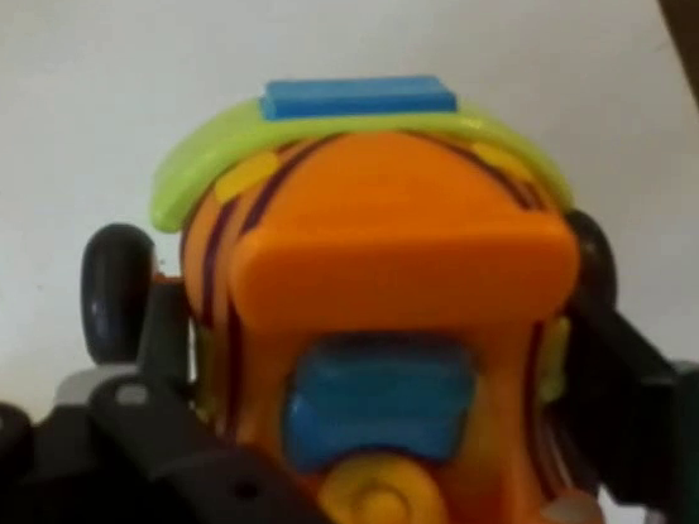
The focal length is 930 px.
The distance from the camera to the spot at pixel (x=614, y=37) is 0.258 metres.
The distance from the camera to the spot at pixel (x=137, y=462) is 0.105 metres.
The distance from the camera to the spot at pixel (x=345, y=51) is 0.241 metres.
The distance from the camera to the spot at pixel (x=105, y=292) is 0.176 metres.
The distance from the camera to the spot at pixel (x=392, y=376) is 0.142 metres.
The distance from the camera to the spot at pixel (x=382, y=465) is 0.145 metres.
